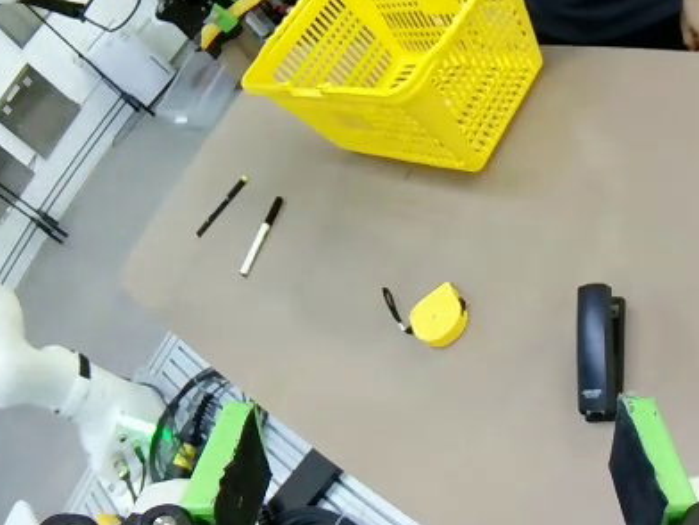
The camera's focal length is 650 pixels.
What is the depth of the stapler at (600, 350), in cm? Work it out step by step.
Real size ≈ 11.8 cm
Endpoints: (600, 284), (600, 420)
Apparent size = 420 − 284 = 136 px
Distance from the camera = focal length × real size ÷ apparent size = 650 × 11.8 ÷ 136 = 56.4 cm
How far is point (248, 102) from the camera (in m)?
1.259
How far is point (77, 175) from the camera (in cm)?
417.8
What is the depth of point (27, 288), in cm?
382.0
